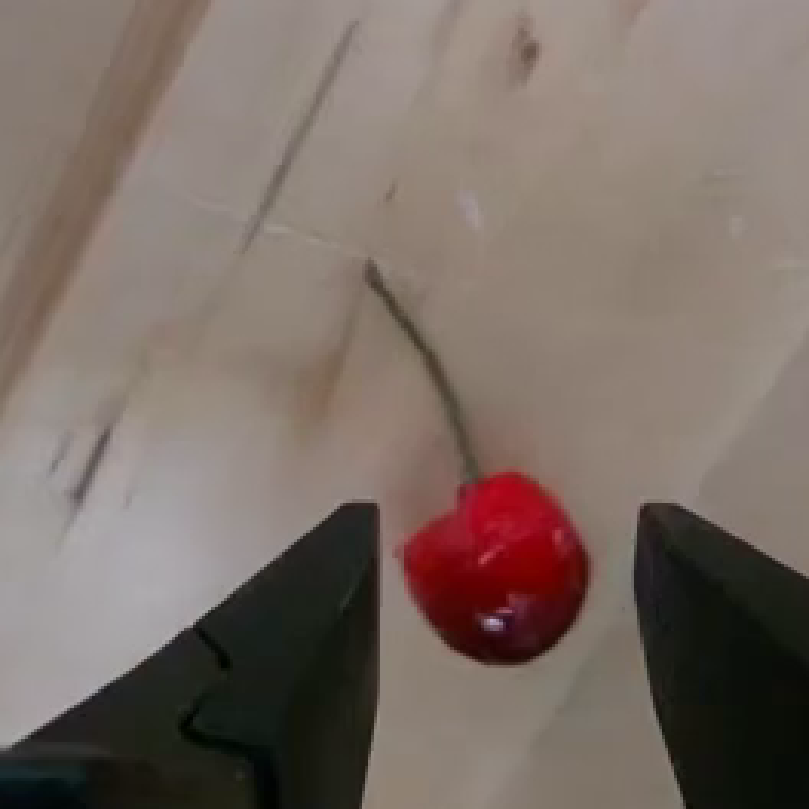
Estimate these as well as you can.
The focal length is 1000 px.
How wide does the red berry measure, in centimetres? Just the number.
2.0
